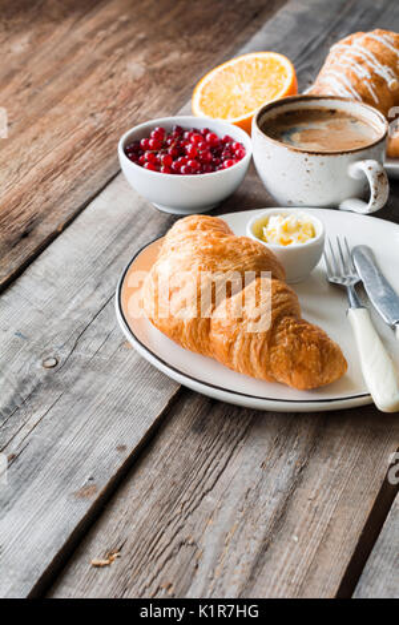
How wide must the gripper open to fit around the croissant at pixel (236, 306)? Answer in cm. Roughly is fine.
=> About 7 centimetres.
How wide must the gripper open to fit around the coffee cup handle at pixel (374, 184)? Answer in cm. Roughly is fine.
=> About 3 centimetres.
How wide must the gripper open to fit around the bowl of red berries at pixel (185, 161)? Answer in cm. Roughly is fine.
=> About 10 centimetres.
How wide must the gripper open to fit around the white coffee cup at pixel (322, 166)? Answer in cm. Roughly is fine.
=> About 10 centimetres.
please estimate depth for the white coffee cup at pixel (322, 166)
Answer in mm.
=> 882 millimetres or so.
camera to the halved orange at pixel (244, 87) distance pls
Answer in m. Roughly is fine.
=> Roughly 1.02 metres from the viewpoint.
